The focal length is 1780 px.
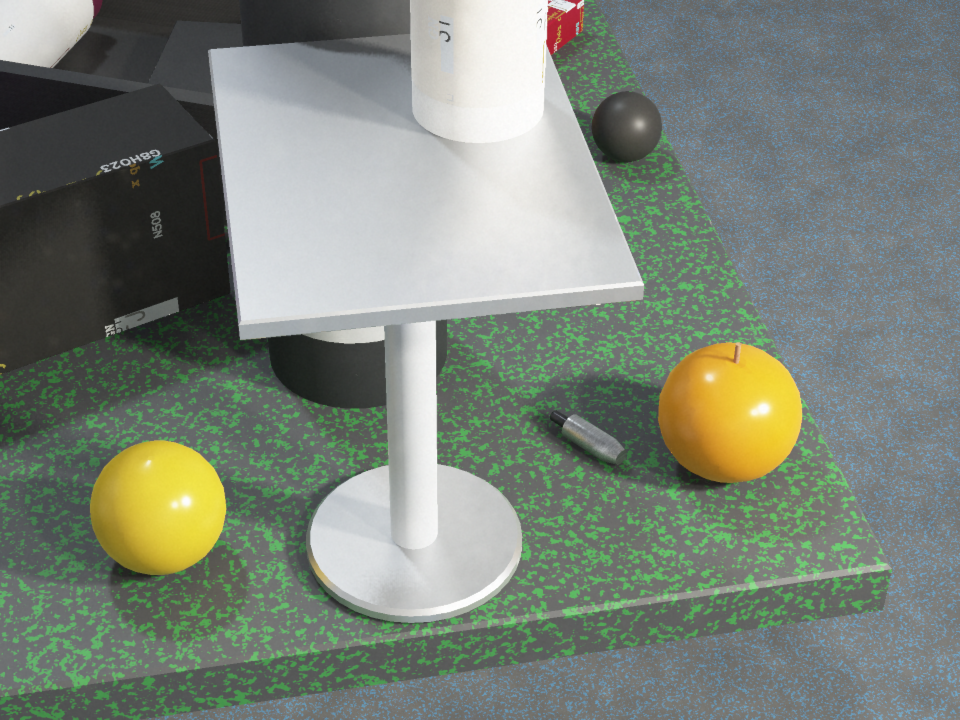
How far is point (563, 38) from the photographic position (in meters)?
1.116

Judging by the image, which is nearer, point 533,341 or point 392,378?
point 392,378

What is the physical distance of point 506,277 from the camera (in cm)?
59.4

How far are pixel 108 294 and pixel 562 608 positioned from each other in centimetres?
28.5

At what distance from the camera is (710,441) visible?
30.61 inches

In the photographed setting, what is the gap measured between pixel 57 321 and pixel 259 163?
0.852 feet

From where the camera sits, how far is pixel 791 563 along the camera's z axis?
773mm

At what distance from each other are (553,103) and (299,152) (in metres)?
0.101

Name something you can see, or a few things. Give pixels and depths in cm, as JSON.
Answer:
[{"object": "plug", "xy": [590, 438], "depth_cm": 81.9}]

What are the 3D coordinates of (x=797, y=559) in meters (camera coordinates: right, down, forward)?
(0.138, 0.087, 0.775)

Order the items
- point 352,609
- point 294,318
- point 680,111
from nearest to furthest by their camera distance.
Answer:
1. point 294,318
2. point 352,609
3. point 680,111

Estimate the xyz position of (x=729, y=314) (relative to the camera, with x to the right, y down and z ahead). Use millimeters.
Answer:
(127, -23, 909)

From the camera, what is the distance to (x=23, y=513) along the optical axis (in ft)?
2.601

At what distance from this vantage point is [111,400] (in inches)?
33.58

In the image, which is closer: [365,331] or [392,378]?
[392,378]

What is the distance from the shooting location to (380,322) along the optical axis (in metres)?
0.584

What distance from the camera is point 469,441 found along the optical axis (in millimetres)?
832

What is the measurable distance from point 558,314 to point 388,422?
0.201 metres
